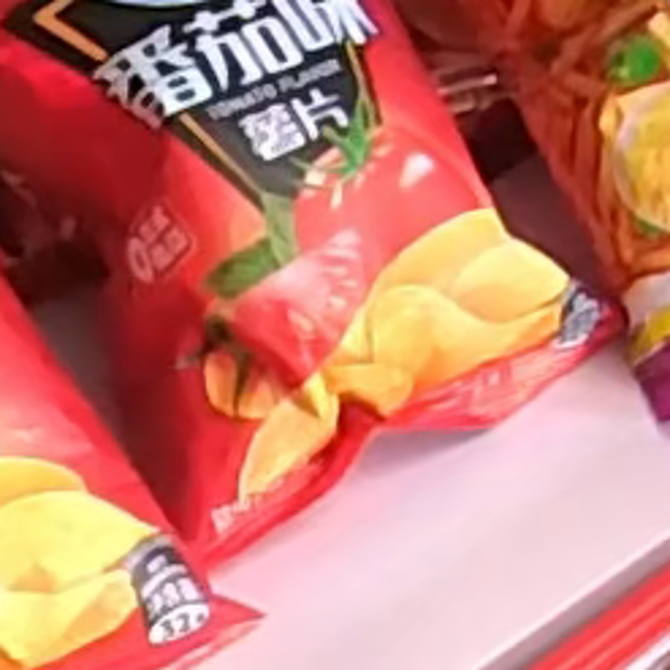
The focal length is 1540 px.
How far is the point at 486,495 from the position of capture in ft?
1.251

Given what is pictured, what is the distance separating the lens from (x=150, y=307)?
364 millimetres

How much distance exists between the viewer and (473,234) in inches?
14.52

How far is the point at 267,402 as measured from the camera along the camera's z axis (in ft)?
1.169

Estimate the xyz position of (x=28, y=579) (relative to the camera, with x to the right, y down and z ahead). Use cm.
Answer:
(-6.1, 4.9, 31.0)

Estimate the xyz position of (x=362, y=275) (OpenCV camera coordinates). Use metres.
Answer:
(0.006, -0.014, 0.357)

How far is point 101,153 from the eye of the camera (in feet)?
1.188

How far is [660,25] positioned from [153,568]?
18.9cm

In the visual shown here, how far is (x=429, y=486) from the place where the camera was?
0.384 meters

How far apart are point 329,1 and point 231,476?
0.117m

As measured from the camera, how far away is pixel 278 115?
1.167 feet

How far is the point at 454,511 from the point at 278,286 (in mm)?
75

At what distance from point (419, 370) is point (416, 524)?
38 millimetres

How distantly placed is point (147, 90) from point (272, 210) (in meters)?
0.039

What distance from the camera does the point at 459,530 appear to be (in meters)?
0.375

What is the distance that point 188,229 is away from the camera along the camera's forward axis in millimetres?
351

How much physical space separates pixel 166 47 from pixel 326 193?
49mm

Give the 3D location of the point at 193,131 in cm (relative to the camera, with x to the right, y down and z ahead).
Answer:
(-3.2, -4.6, 34.8)
